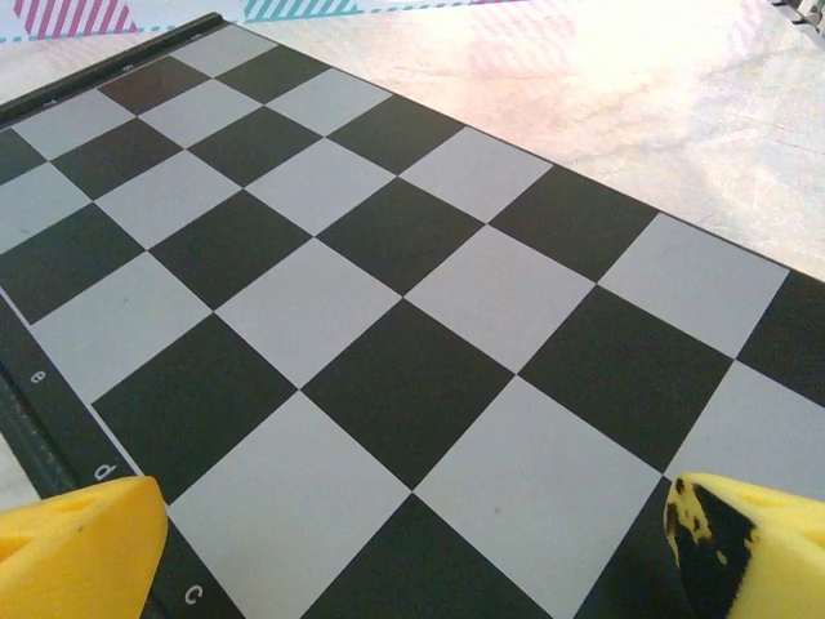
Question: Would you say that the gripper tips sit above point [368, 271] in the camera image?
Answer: No.

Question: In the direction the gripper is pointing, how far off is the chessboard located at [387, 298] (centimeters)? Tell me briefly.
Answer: Close to 6.7 centimetres.

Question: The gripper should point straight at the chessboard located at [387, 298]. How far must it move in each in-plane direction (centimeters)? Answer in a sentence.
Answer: Go 0.7 centimetres left and 1.0 centimetres up.

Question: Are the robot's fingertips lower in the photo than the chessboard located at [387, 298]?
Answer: Yes.

